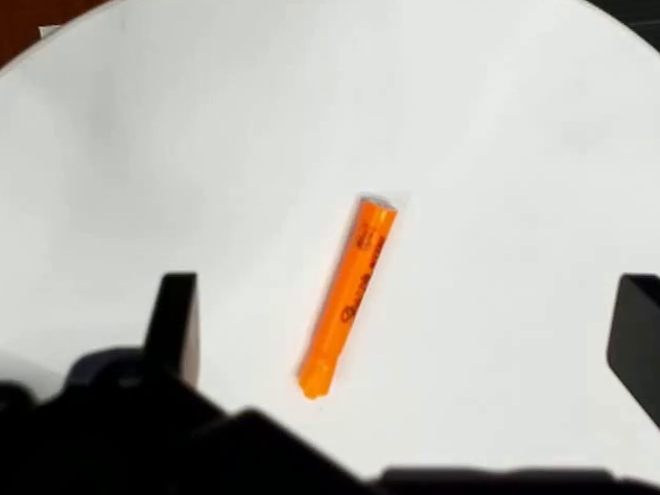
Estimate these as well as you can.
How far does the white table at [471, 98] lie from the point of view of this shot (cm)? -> 41.9
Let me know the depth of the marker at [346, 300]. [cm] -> 40.5
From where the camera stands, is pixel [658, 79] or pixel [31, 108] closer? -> pixel [31, 108]
